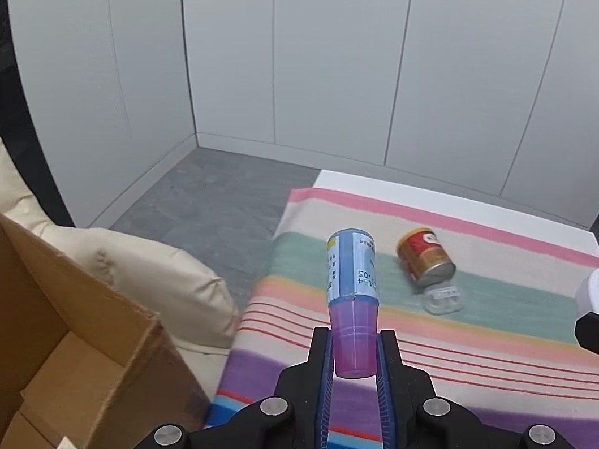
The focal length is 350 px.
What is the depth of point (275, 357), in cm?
35.1
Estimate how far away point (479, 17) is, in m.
0.83
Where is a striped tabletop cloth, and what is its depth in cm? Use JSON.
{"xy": [466, 362], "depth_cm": 36.7}
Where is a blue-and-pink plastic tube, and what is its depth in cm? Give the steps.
Pixel: (351, 300)
Opposite edges: (347, 229), (357, 378)
Size in the image = √((357 - 347)² + (378 - 229)²) = 149 px
True size ≈ 5.7 cm
Distance = focal length · true size / size in the image = 350 · 5.7 / 149 = 13.4 cm
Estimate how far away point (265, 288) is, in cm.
41.4
